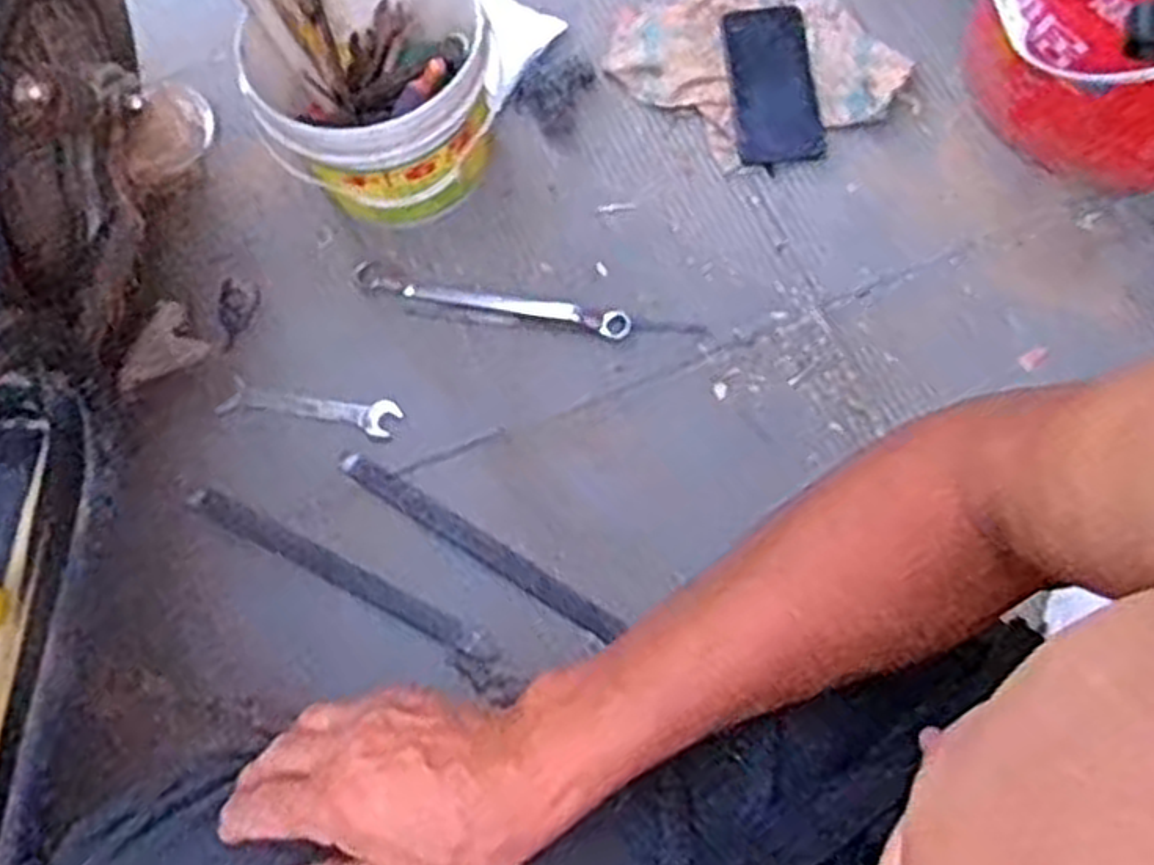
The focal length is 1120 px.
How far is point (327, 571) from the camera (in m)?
0.88
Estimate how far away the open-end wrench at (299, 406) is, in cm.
96.6
